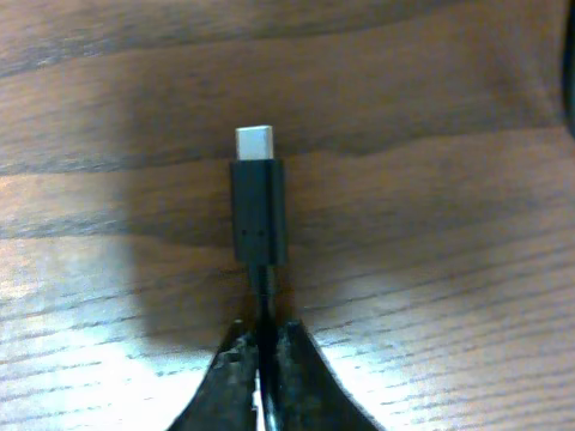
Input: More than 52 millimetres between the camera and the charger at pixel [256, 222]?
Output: yes
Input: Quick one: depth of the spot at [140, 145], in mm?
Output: 85 millimetres
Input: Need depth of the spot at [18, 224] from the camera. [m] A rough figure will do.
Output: 0.09 metres
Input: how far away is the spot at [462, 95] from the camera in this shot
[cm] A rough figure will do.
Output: 9 centimetres
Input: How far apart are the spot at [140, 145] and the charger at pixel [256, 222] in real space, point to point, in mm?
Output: 31 millimetres
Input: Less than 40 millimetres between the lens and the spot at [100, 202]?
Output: no
